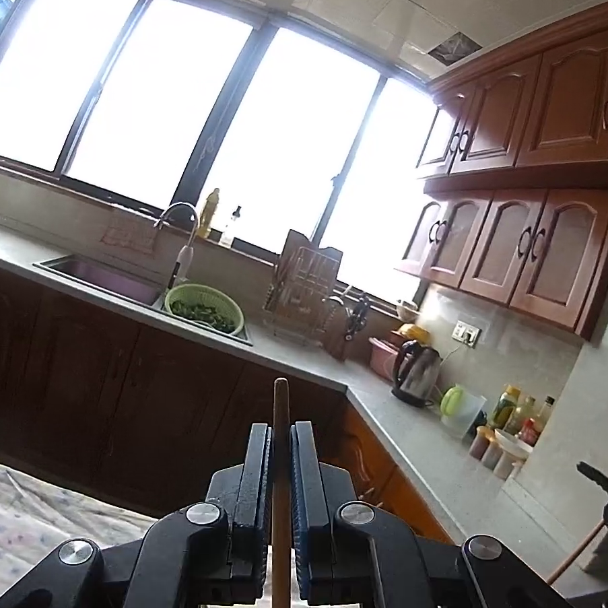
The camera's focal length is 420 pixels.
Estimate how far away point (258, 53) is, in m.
1.768
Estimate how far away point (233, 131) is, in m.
1.868
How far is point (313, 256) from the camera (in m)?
1.723
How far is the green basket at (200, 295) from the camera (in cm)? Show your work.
Physical size ≈ 31.0 cm
Edge pixels: (167, 292), (243, 321)
Size in pixels = √((243 − 167)² + (321 − 292)²) = 81 px
Distance from the camera = focal length × physical size / size in pixels = 420 × 31.0 / 81 = 160.7 cm
